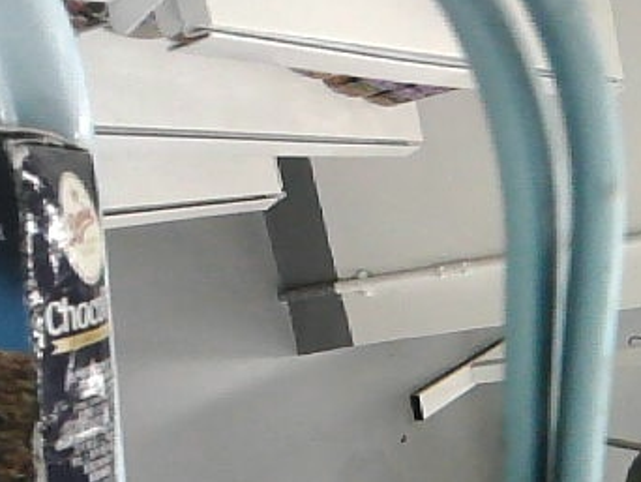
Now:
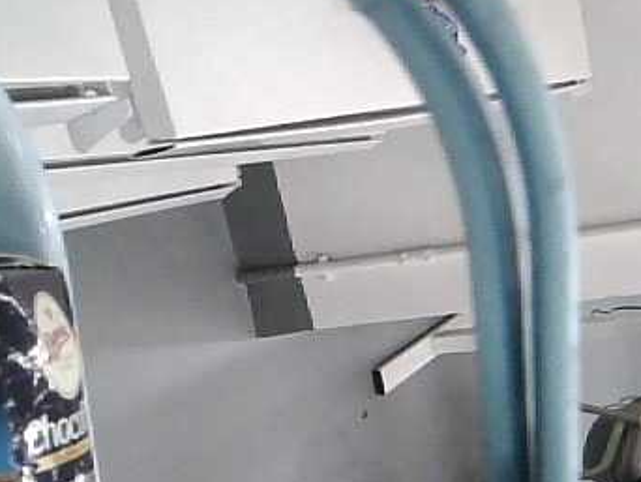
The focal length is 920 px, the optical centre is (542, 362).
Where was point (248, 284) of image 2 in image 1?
[290, 301]
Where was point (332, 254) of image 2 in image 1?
[372, 269]
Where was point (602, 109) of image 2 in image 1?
[635, 117]
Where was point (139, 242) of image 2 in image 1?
[185, 253]
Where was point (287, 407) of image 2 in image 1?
[326, 425]
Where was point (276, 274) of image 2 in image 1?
[317, 291]
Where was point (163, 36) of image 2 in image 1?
out of view
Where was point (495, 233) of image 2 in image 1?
moved
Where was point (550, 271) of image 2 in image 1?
moved
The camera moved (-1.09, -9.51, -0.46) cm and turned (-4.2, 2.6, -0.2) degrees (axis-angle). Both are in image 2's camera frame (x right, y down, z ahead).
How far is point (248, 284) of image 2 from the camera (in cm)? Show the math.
Match in image 1: (290, 301)
Lens distortion: small
Corrected for the turn = (290, 301) rotated by (4.2, -2.6, 0.2) degrees = (243, 231)
Disparity in y = 231 − 284 = -53 px
Pixels from centre = 231 − 362 = -131 px
Depth = (focal length × move down − pixels from centre × move ahead) ÷ disparity = (920 × (-9.51) − (-131) × (-0.46)) ÷ (-53) = (-8749.2 − 60.26) ÷ (-53) = -8809.46 ÷ (-53) = 166.2 cm
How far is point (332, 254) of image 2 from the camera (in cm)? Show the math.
Match in image 1: (372, 269)
Lens distortion: small
Corrected for the turn = (372, 269) rotated by (4.2, -2.6, 0.2) degrees = (327, 198)
Disparity in y = 198 − 254 = -56 px
Pixels from centre = 198 − 362 = -164 px
Depth = (focal length × move down − pixels from centre × move ahead) ÷ disparity = (920 × (-9.51) − (-164) × (-0.46)) ÷ (-56) = (-8749.2 − 75.44) ÷ (-56) = -8824.64 ÷ (-56) = 157.6 cm
